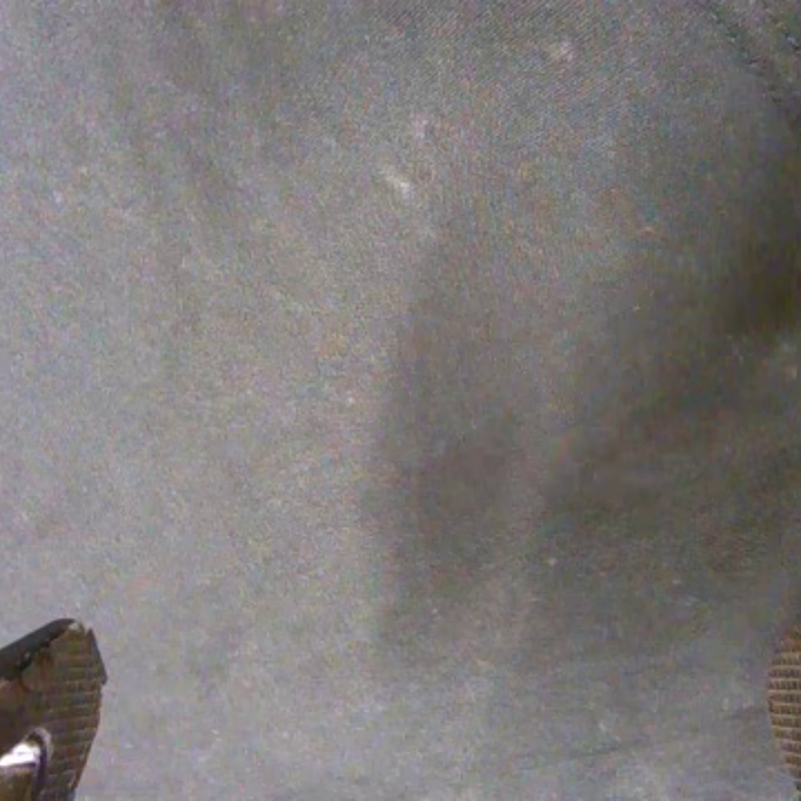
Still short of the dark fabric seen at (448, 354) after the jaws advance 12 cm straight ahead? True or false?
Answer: False.
